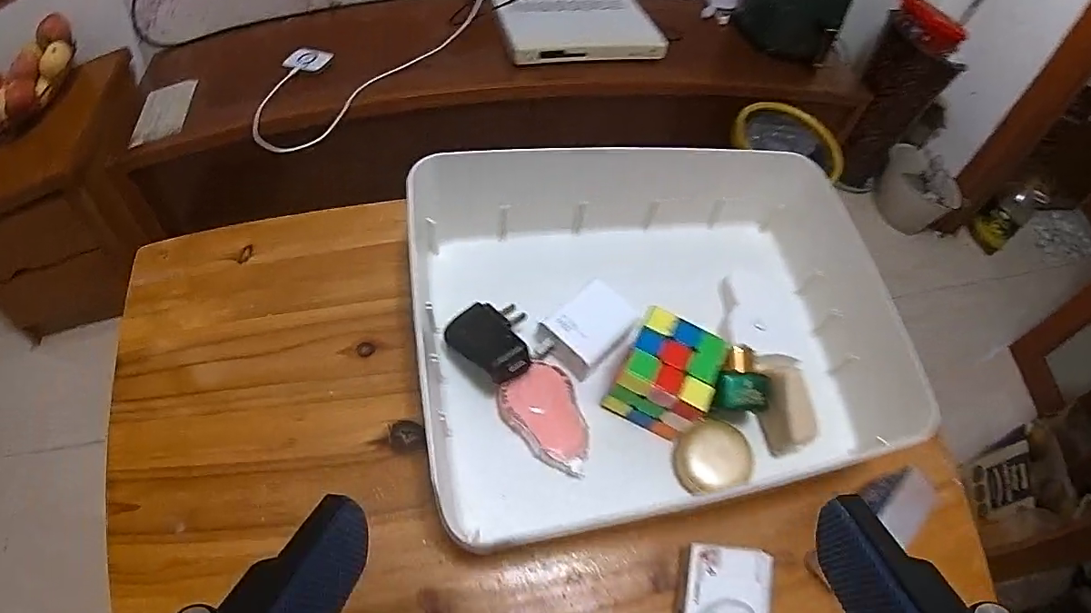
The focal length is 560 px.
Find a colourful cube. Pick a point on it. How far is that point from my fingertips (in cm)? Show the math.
Where the fingertips would meet: at (585, 488), depth ~ 13.1 cm
Colourful cube: at (663, 389), depth ~ 31.1 cm
Forward = object depth - fingertip depth = 31.1 - 13.1 = 18.0 cm
Right of the fingertips ~ 4.3 cm
Down from the fingertips ~ -0.9 cm
Distance = sqrt(forward**2 + right**2 + down**2) = sqrt(18.0**2 + 4.3**2 + (-0.9)**2) = 18.5 cm
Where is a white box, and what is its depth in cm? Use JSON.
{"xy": [501, 225], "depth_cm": 39.3}
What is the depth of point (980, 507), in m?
1.010
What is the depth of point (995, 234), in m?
1.479
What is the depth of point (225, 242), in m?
0.363
